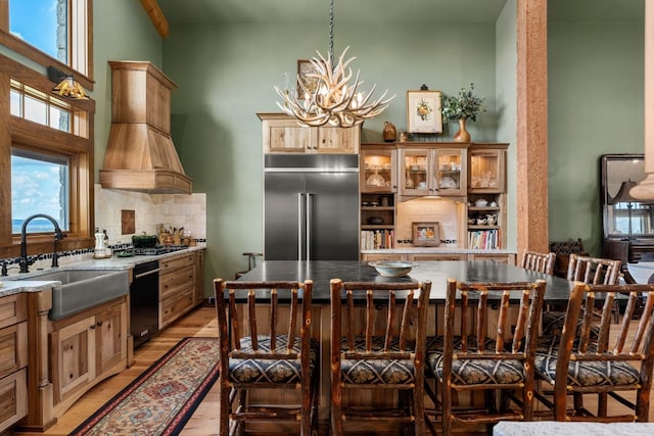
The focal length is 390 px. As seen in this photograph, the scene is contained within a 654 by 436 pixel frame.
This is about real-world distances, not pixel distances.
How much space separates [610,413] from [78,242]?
4428 mm

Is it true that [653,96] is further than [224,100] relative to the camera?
No

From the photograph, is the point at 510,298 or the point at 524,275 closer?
the point at 510,298

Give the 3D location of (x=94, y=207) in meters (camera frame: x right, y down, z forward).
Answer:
(-2.35, -0.10, 3.90)

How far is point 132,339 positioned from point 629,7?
7060mm

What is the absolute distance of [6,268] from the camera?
272 cm

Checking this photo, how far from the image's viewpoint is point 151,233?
5.25 m

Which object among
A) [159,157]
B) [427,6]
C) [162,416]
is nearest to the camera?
[162,416]

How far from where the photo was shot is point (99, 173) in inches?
158

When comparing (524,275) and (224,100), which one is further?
(224,100)

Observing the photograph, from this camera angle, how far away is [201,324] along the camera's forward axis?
4590mm

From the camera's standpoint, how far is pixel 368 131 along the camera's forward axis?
5559mm

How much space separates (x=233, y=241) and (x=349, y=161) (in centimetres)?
209

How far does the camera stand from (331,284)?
5.62 ft

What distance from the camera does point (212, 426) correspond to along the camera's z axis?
2.36 m

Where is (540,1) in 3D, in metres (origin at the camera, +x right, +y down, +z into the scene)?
(2.34, -2.38, 4.24)

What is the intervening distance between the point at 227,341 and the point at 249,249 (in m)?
3.83

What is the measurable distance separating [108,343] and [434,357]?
2.47 meters

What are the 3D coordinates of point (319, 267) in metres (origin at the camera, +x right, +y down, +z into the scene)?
(-0.06, 0.39, 3.11)

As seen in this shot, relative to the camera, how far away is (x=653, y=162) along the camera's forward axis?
0.52 metres

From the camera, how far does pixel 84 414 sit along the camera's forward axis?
98.7 inches

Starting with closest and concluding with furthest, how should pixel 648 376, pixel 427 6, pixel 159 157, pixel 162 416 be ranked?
pixel 648 376 < pixel 162 416 < pixel 159 157 < pixel 427 6

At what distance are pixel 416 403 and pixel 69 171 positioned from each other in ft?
12.2
